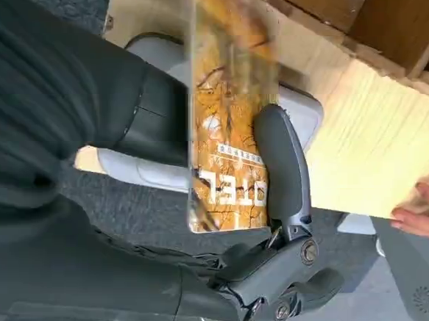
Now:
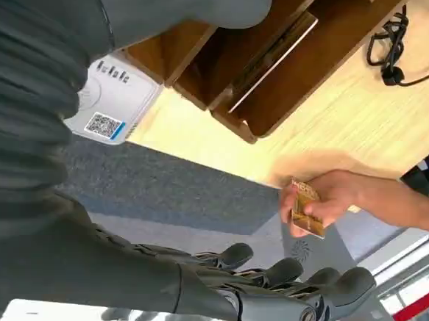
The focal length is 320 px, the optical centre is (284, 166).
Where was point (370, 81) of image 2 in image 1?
out of view
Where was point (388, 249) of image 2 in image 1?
out of view
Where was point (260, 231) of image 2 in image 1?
[363, 285]
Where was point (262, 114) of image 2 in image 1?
out of view
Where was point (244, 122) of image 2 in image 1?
out of view
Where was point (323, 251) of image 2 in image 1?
out of view
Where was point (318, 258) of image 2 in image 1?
out of view
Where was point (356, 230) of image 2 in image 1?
out of view
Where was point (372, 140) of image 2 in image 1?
out of view
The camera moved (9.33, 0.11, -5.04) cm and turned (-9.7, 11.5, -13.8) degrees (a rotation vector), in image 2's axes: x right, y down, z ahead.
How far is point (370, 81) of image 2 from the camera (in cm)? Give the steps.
Same point in image 1: out of view, so can't triangulate
Depth ≈ 38.8 cm
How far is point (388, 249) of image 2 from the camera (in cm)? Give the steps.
Same point in image 1: out of view, so can't triangulate
Depth ≈ 342.8 cm
